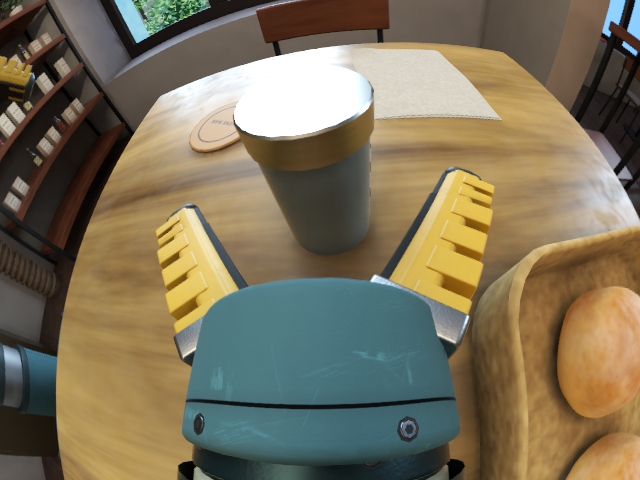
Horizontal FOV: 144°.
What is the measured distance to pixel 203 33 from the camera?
128.4 centimetres

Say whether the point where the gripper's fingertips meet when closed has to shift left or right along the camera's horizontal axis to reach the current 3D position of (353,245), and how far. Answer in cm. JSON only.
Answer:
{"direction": "right", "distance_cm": 2.2}

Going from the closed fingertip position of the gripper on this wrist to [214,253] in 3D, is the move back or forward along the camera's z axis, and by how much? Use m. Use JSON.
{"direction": "back", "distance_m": 0.032}

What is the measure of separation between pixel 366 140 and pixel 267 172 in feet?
0.145

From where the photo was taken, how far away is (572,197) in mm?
154

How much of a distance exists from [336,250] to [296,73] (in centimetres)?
10.5

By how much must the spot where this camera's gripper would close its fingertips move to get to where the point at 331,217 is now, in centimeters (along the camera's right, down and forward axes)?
(0.6, 0.4, 0.9)

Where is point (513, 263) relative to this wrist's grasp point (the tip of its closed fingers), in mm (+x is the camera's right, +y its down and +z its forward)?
(136, 31, 25)

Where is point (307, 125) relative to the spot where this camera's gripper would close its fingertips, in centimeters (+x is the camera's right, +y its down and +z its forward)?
(-0.4, -2.4, -3.7)

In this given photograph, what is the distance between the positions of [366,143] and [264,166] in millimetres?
45

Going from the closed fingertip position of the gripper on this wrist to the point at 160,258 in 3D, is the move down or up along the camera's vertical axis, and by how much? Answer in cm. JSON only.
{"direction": "down", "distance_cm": 2.2}

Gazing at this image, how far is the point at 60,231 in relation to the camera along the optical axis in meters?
1.160

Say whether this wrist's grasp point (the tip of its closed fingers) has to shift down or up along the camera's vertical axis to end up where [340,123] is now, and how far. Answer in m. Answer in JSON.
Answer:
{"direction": "up", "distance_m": 0.024}

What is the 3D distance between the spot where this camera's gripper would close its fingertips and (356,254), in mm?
59

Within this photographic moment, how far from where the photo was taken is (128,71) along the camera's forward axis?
137.0 cm

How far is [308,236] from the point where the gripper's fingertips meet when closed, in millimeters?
33

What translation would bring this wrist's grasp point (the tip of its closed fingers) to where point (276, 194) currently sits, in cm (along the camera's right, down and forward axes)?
(-2.1, -0.7, 0.5)

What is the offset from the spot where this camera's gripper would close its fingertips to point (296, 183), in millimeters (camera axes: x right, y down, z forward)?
(-9, -9, -14)

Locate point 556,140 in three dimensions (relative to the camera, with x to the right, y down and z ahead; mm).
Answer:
(275, -116, 188)

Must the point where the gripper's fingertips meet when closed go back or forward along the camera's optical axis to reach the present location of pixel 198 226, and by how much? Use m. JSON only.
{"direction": "back", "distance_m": 0.020}
